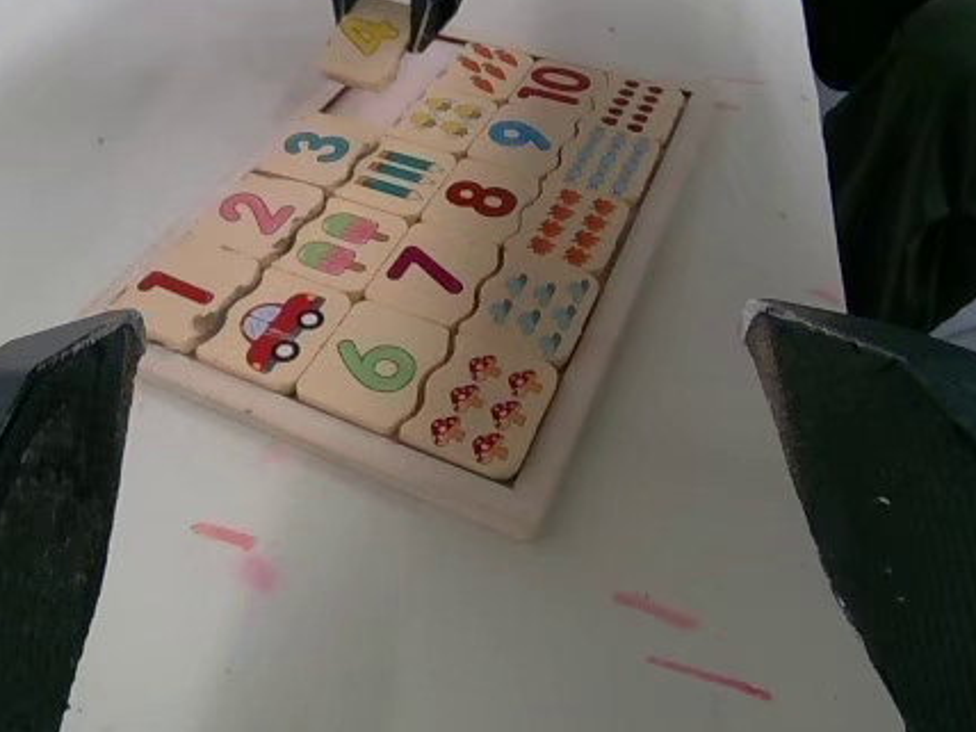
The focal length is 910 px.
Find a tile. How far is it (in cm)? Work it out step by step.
Position in the image: (370, 370)
Edges: (329, 340), (421, 392)
Span in pixels = sqrt((421 - 329)**2 + (392 - 340)**2) = 106 px
Real span ~ 2.7 cm
Depth = focal length * real span / span in pixels = 910 * 2.7 / 106 = 23.2 cm
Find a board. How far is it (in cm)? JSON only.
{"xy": [404, 299], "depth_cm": 24.0}
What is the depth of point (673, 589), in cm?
18.2
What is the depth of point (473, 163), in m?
0.287
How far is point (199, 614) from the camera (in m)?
0.178
